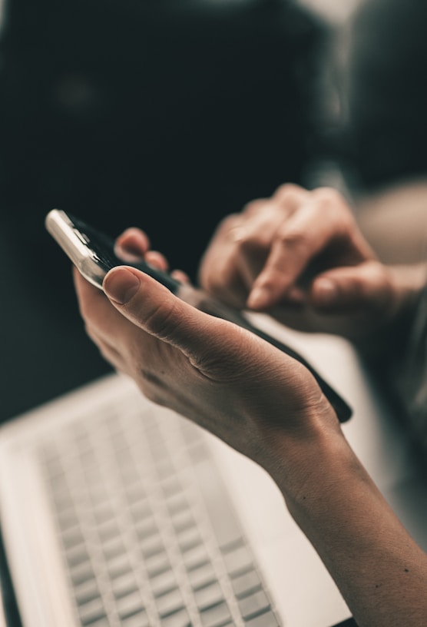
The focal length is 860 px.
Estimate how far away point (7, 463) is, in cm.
44.6
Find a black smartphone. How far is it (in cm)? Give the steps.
Location: (105, 257)
Endpoints: (45, 220), (352, 412)
Apparent size = √((352 - 45)² + (412 - 220)²) = 362 px
Physical size ≈ 14.3 cm
Depth = focal length · physical size / apparent size = 860 · 14.3 / 362 = 34.0 cm
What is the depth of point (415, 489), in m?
0.395
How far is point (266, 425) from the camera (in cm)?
32.5
